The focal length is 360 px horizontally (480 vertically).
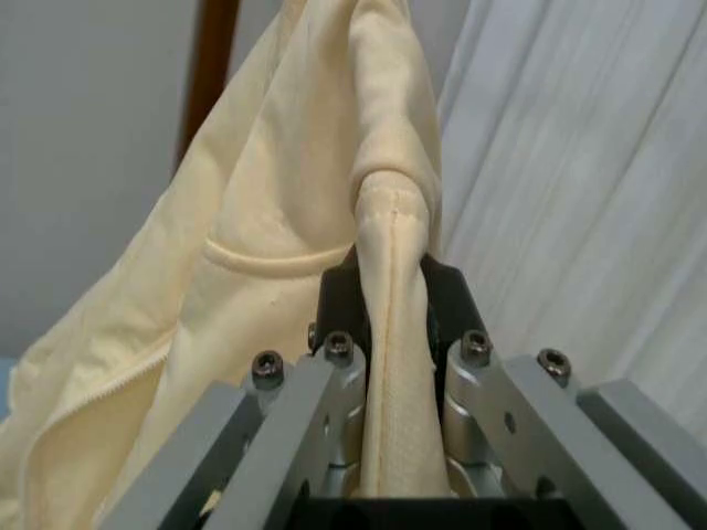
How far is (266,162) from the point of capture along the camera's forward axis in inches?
6.62

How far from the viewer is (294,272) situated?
15.7 centimetres

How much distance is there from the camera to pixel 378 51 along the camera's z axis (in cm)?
13.6

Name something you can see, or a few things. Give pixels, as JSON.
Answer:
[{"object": "white pleated curtain", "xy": [573, 166]}]

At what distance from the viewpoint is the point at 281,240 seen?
0.532ft
